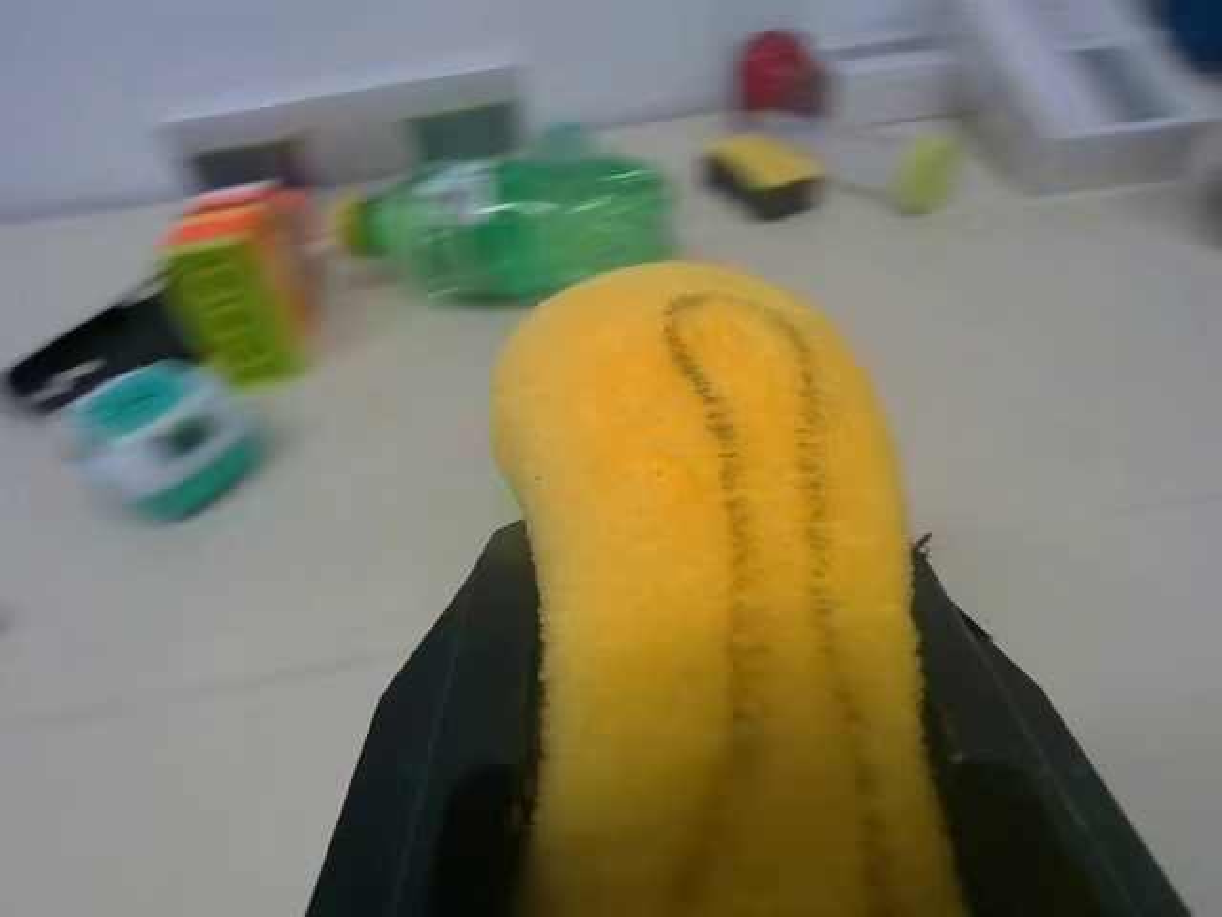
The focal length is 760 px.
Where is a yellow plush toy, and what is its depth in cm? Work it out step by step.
Pixel: (694, 440)
Opposite edges: (540, 607), (908, 583)
Size in pixels = sqrt((908 - 540)^2 + (607 - 583)^2) = 369 px
Physical size: about 3.3 cm
Depth = focal length * physical size / size in pixels = 760 * 3.3 / 369 = 6.8 cm
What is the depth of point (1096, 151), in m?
0.39
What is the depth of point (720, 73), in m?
0.55
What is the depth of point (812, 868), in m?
0.06
